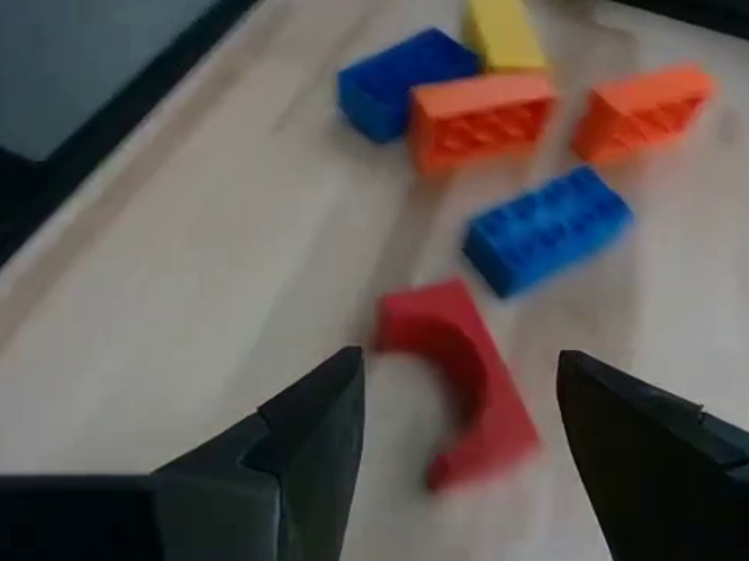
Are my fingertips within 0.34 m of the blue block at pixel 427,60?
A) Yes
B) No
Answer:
A
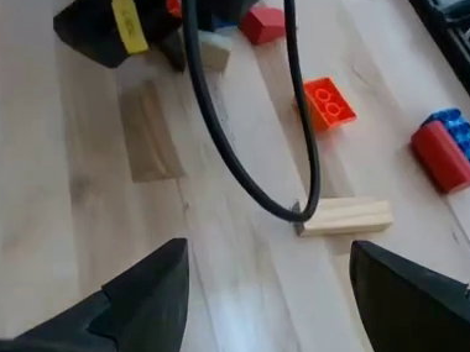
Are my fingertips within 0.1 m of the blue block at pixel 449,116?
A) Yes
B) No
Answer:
B
